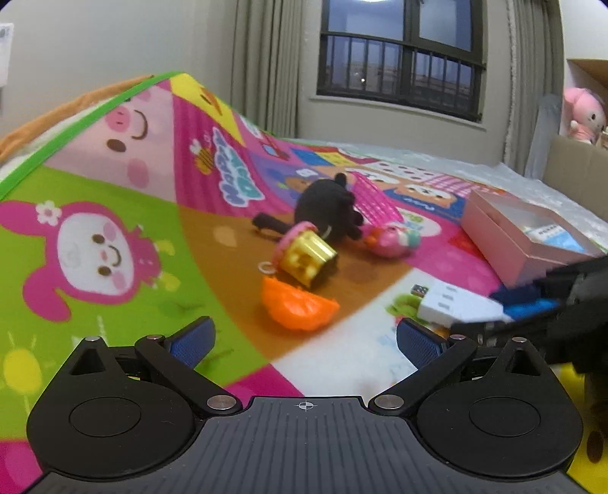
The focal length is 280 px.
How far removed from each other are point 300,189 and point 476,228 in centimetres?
31.1

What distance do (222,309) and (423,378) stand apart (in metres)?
0.17

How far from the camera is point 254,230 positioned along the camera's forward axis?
0.34 m

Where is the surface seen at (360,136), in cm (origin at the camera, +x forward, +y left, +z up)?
(202.1, -41.7, 86.7)

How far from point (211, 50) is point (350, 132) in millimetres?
1197

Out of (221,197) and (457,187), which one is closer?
(221,197)

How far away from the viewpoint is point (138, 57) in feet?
2.34

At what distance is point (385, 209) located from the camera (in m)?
0.30

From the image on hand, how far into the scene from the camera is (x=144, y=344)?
8.3 centimetres

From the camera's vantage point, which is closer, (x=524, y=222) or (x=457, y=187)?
(x=524, y=222)

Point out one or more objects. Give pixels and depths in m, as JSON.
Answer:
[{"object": "play mat", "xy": [95, 236], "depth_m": 0.171}]

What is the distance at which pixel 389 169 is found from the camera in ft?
2.52

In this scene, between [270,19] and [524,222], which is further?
[270,19]

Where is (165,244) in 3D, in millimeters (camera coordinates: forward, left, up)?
(228, 123, 5)

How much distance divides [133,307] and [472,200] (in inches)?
17.94

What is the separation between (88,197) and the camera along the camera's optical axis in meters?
0.18

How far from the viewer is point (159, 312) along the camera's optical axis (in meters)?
0.18

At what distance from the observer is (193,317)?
0.631ft
